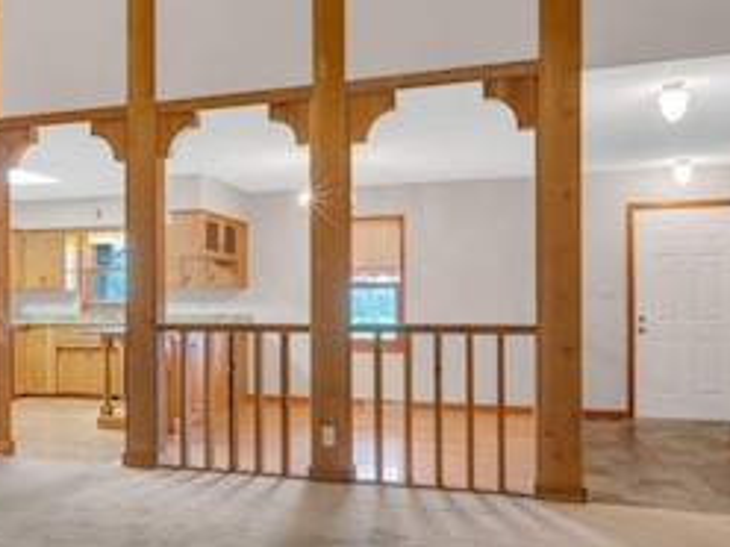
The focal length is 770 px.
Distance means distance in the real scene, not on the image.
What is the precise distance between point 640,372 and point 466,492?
399cm

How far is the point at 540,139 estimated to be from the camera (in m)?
4.17

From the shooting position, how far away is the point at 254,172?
24.6 feet

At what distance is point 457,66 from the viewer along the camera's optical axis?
13.9 feet

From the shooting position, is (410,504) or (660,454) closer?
(410,504)

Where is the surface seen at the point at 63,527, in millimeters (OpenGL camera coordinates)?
(-1377, -1153, -3250)

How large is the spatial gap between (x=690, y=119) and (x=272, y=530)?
4.03 metres

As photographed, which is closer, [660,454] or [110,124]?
[110,124]

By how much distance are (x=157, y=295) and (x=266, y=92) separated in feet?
4.58

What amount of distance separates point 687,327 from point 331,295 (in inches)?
175

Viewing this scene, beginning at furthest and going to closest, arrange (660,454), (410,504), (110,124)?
(660,454) > (110,124) > (410,504)

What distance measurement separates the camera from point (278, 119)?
449 centimetres

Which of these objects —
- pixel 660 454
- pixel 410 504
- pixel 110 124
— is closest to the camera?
pixel 410 504

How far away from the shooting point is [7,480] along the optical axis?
4056 mm

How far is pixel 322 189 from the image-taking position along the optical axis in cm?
435

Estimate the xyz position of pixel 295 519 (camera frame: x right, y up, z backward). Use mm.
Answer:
(-354, -1161, -3573)

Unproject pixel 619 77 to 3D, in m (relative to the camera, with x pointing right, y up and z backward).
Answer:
(1.29, 1.04, -4.40)

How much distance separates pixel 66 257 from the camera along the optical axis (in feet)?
28.4

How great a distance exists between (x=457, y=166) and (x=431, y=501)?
4.09 m

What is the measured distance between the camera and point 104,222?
8589 millimetres

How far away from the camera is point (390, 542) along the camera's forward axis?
10.8 feet

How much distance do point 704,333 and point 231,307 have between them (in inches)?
184
